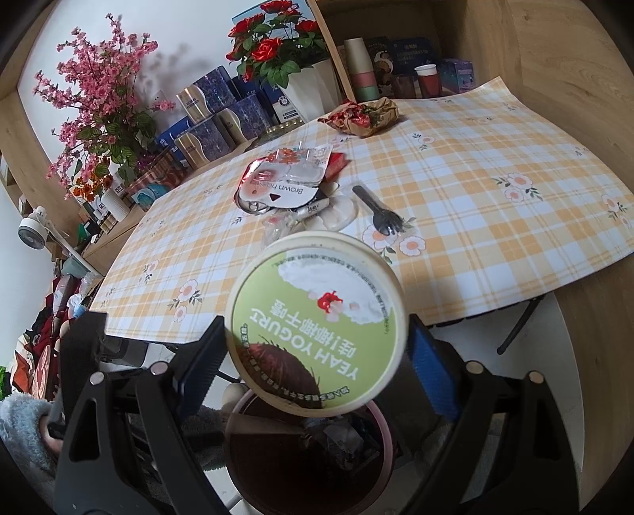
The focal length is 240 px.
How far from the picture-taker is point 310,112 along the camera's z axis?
59.9 centimetres

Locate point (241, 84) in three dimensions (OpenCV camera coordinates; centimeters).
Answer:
(-27.9, -62.8, 70.8)

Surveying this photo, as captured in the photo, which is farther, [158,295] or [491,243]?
[158,295]

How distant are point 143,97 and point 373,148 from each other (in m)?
1.188

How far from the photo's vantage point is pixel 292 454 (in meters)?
0.371

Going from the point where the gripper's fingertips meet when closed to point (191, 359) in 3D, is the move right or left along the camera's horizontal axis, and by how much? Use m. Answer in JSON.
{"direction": "left", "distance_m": 0.048}

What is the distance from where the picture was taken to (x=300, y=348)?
97 millimetres

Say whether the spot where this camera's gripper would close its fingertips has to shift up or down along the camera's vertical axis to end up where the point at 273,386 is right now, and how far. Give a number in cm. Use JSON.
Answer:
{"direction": "down", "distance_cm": 2.2}

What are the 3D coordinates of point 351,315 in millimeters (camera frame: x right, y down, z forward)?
(14, 25, 96)

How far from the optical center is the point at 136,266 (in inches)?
17.47

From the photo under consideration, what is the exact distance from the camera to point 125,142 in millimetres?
794

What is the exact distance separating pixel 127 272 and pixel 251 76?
64.0 cm

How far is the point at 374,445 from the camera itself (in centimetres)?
35.3

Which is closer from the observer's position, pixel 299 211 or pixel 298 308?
pixel 298 308

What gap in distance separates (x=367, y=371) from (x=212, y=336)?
67 millimetres

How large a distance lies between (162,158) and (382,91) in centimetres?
83.2

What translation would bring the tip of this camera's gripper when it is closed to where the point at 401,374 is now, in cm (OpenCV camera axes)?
(22.4, 28.2, 43.5)

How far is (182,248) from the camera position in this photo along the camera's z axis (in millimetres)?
399

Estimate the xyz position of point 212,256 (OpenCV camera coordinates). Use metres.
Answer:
(-0.155, 0.003, 0.340)

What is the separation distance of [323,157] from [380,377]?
33.5 centimetres

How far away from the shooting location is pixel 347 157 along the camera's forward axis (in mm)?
396

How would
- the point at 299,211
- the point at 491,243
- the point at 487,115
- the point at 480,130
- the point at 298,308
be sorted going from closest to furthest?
the point at 298,308 → the point at 491,243 → the point at 299,211 → the point at 480,130 → the point at 487,115

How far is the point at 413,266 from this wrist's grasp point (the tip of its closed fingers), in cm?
12.4

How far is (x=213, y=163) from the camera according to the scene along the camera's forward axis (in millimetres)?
829

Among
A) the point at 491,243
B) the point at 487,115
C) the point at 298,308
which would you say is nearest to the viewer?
the point at 298,308

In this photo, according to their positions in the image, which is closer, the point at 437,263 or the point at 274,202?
the point at 437,263

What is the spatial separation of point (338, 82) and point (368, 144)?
0.325 m
